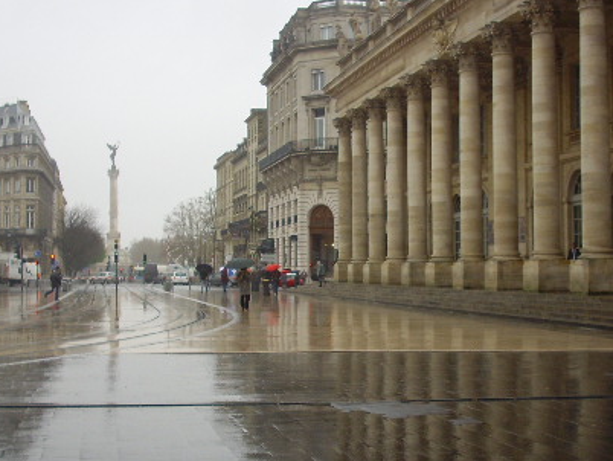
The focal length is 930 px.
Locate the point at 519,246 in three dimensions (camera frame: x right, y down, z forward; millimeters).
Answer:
(9008, 678, 39246)

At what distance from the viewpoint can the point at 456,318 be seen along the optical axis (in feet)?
103

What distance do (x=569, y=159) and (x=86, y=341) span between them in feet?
73.2

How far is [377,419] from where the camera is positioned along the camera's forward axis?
10.5 m

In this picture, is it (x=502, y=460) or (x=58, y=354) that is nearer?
(x=502, y=460)

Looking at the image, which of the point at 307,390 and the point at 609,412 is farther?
the point at 307,390

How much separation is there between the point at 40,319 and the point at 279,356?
15527 mm

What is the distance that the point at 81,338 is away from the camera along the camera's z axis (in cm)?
2285

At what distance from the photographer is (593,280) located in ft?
92.8

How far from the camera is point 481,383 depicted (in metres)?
13.5

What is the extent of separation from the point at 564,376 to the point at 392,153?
114ft

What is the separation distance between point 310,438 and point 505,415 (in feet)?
8.82

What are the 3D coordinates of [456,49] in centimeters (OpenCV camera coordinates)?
(633, -761, 3914)

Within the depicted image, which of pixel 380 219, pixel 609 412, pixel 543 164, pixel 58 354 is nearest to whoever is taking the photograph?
pixel 609 412

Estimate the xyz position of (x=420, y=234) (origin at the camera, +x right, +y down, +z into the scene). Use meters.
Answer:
(5.50, 0.18, 45.06)

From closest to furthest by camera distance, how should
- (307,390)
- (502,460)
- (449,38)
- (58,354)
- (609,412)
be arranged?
(502,460) < (609,412) < (307,390) < (58,354) < (449,38)

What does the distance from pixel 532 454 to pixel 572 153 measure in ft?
97.8

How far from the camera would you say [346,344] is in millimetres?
20715

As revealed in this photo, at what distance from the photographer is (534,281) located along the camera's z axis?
3198 cm

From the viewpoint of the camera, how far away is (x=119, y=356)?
17.7 meters

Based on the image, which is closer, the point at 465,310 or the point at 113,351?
the point at 113,351

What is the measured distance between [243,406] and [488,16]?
92.3 feet

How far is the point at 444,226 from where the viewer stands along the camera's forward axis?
138ft
